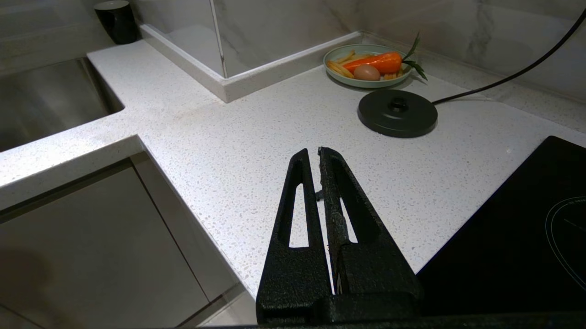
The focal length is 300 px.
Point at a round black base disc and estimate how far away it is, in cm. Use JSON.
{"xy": [397, 113], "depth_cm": 53.0}
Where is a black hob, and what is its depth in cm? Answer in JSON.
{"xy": [507, 267], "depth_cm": 32.6}
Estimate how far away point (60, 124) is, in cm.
87.6
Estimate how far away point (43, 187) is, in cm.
48.0
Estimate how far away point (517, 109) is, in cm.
55.8
